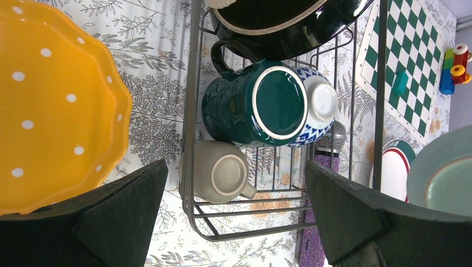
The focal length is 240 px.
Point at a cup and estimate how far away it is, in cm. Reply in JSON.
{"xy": [217, 169], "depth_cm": 22.5}
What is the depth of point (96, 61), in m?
0.232
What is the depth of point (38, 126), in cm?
21.2
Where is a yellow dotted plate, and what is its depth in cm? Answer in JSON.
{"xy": [50, 105], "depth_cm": 21.7}
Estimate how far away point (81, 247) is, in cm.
6.9
